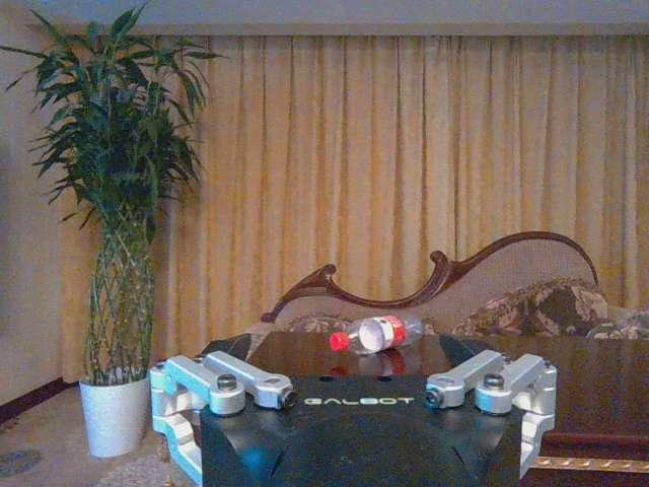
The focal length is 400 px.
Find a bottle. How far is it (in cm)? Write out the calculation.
Position in the image: (368, 335)
Endpoints: (373, 318), (378, 350)
Span in pixels = sqrt((378 - 373)**2 + (350 - 318)**2) = 32 px
True span ~ 5.8 cm
Depth = focal length * true span / span in pixels = 400 * 5.8 / 32 = 72.5 cm
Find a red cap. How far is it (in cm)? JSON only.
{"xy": [339, 340], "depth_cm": 67.7}
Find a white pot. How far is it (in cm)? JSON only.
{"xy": [116, 410], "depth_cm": 184.7}
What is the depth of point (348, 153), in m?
2.576
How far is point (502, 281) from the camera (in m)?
1.961
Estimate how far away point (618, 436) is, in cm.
43.9
